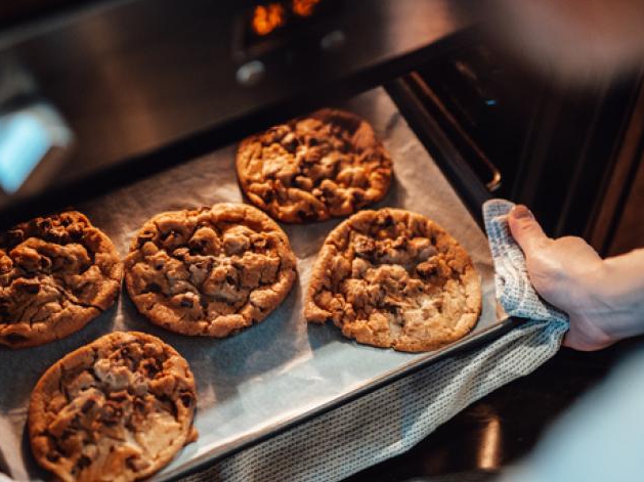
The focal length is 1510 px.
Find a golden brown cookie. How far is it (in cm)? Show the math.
Position in the image: (395, 282)
Edges: (313, 266), (481, 301)
Size in the image = √((481 − 313)² + (301 − 266)²) = 172 px
Actual size ≈ 11.0 cm
Depth = focal length × actual size ÷ size in the image = 1510 × 11.0 ÷ 172 = 96.6 cm
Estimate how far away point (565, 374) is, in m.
1.001
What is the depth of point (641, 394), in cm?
66.5
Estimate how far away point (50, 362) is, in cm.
92.4
